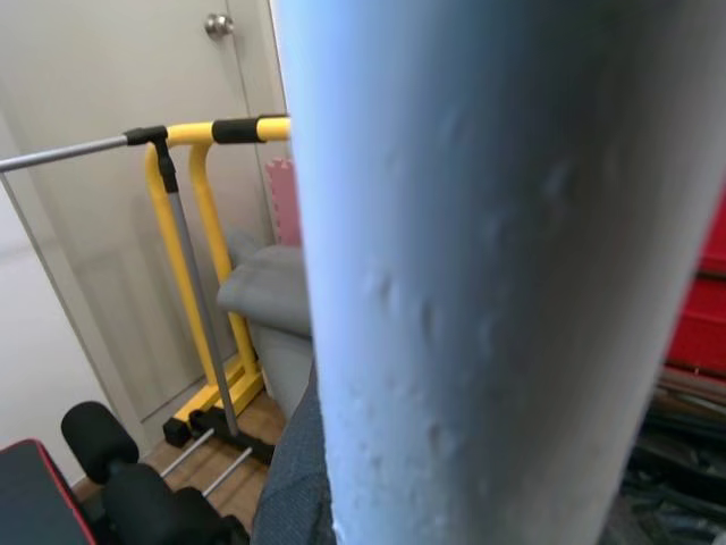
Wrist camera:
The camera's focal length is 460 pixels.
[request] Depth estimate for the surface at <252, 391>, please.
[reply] about 1.166 m
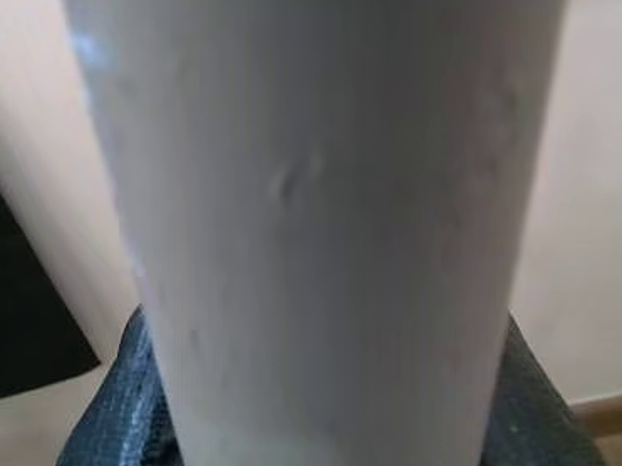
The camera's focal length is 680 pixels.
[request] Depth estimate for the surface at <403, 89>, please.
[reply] about 0.046 m
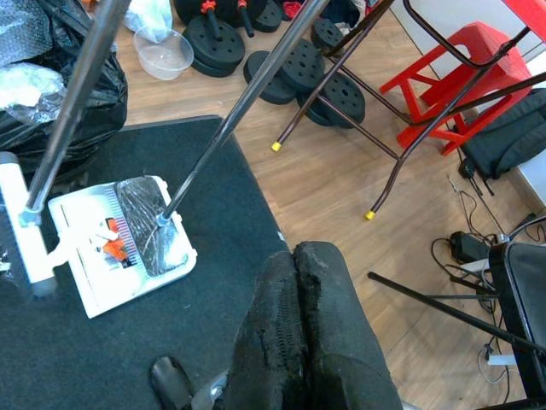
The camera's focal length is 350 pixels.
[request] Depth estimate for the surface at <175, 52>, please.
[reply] about 1.018 m
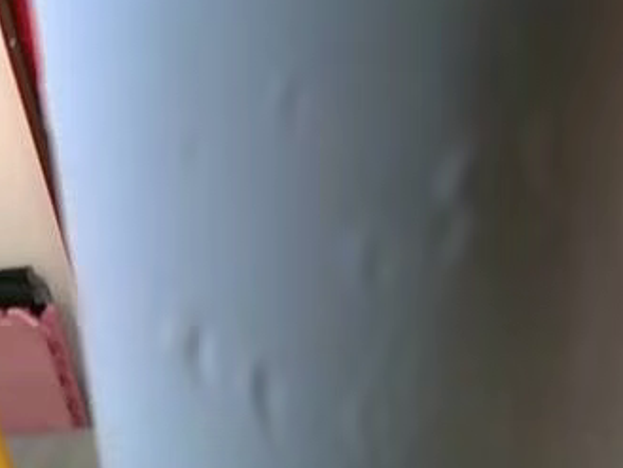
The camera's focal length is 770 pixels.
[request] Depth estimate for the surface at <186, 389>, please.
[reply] about 0.056 m
